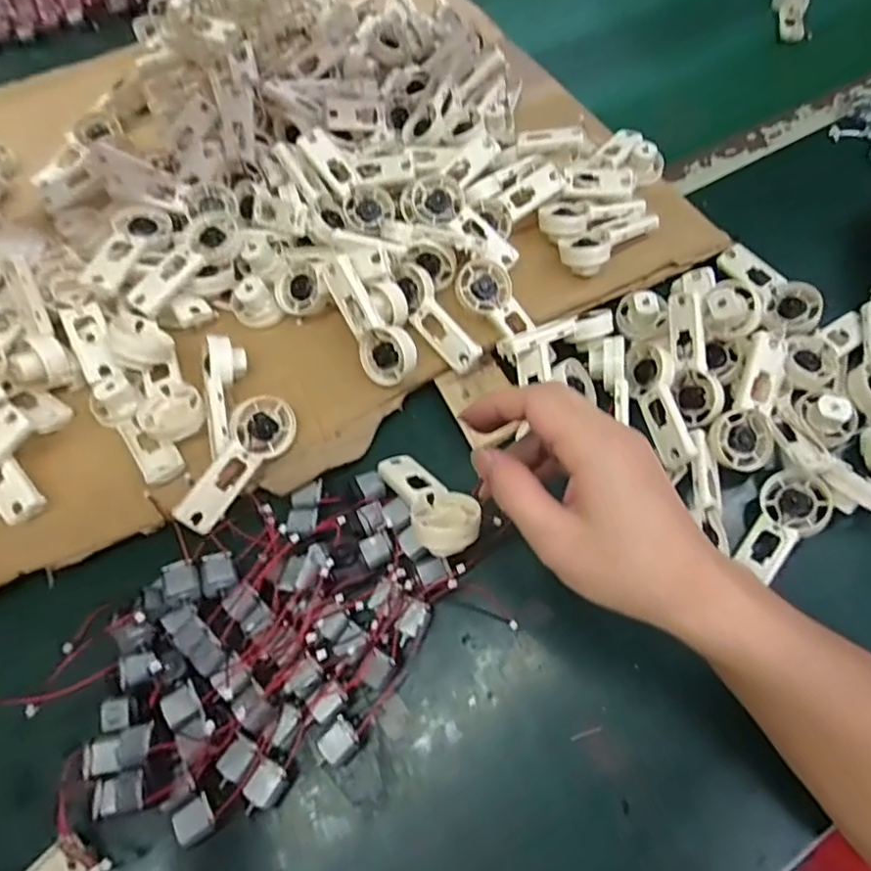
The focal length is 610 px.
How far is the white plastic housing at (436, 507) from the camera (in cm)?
37.1
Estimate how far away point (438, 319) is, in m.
0.427
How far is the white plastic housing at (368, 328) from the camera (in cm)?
41.4
